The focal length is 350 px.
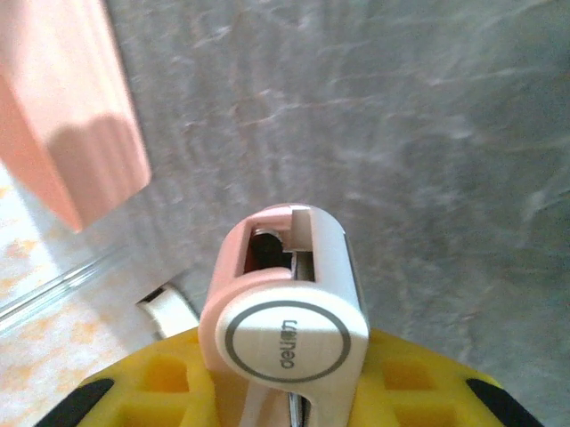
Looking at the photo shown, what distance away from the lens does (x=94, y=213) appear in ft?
0.556

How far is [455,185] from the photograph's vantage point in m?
0.081

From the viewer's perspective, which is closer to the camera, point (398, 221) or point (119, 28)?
point (398, 221)

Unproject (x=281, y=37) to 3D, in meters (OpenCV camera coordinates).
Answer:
(-0.002, -0.046, 0.093)

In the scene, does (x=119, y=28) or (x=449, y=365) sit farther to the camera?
(x=119, y=28)

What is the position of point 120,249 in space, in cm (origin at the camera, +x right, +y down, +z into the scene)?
(-15.1, 3.5, 31.1)

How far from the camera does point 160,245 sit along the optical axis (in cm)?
23.5

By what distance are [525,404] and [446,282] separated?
43mm

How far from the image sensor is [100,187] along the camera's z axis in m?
0.164

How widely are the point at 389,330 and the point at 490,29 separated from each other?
9.6 centimetres

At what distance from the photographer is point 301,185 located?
0.116m

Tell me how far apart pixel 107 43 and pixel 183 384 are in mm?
140

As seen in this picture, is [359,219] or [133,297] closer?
[359,219]

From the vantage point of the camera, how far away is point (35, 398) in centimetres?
63.1

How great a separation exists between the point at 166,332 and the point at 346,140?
20.6 cm

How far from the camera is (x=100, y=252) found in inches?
14.74

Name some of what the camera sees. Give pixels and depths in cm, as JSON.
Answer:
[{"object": "stapler", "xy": [285, 312], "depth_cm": 6.0}]

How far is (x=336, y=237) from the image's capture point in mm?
78
